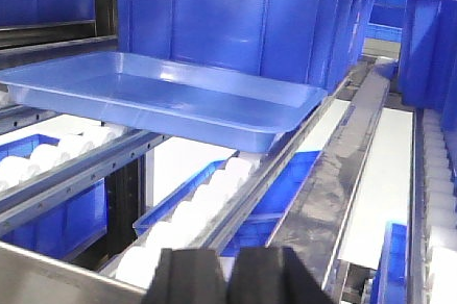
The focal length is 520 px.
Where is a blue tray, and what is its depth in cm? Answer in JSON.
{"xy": [162, 92], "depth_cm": 70.0}
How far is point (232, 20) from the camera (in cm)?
74.0
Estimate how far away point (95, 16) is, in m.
0.939
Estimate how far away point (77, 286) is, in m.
0.253
